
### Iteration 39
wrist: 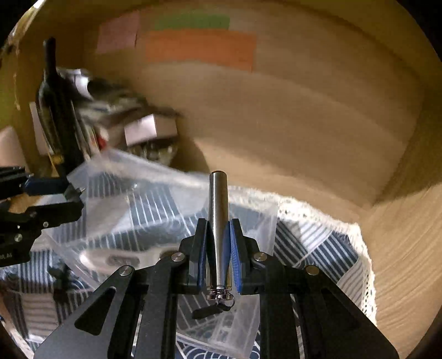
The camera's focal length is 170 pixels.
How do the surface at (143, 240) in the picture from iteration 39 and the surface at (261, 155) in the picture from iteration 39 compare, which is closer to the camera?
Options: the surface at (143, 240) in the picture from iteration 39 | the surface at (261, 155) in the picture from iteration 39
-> the surface at (143, 240) in the picture from iteration 39
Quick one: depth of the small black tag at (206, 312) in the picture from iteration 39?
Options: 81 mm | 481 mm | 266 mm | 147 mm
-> 147 mm

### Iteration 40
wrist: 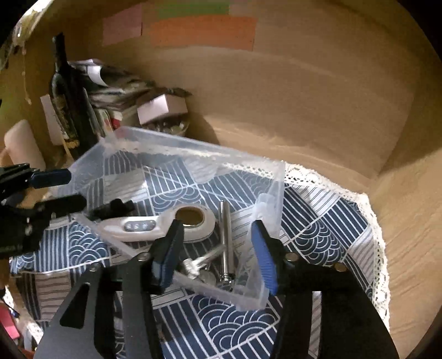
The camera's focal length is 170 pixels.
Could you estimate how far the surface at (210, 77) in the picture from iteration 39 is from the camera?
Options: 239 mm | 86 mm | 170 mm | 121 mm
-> 239 mm
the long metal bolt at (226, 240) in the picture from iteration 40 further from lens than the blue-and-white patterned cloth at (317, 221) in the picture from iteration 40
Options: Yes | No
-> No
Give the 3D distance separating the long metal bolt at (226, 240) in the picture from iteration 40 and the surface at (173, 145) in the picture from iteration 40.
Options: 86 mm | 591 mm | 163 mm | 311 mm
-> 163 mm
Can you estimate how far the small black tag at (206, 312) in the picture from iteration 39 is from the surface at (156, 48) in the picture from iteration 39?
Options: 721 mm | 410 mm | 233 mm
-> 410 mm
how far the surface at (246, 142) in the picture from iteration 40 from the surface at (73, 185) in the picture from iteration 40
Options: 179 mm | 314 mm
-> 314 mm
